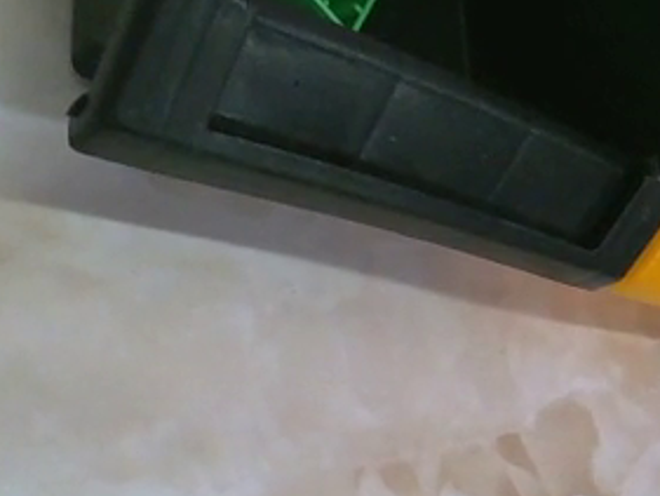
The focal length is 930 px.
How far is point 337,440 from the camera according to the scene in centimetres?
17.3

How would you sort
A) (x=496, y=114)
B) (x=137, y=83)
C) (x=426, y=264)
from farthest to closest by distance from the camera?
(x=426, y=264) → (x=496, y=114) → (x=137, y=83)

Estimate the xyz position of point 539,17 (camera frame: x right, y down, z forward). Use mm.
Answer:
(50, -55, 225)

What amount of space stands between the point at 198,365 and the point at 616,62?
11.4cm

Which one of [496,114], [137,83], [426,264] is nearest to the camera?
[137,83]

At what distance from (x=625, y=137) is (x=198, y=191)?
9.1 cm

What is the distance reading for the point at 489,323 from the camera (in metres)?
0.212

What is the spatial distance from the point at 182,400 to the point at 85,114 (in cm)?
5.2

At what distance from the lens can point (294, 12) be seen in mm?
132

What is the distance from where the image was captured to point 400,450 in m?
0.182

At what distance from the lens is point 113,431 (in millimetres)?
145

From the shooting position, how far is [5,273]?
0.466 feet

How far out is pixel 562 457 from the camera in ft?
0.705

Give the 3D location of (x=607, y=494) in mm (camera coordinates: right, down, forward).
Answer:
(69, 61, 222)

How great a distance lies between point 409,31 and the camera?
8.68 inches

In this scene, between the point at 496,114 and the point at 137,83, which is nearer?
the point at 137,83

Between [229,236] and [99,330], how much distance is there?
33mm

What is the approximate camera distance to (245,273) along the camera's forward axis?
171 mm

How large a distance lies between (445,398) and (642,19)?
3.64 inches

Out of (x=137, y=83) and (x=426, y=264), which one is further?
(x=426, y=264)

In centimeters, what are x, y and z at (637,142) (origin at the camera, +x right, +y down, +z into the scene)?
(6.4, -2.2, 19.2)

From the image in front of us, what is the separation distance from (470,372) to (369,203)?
0.064 metres
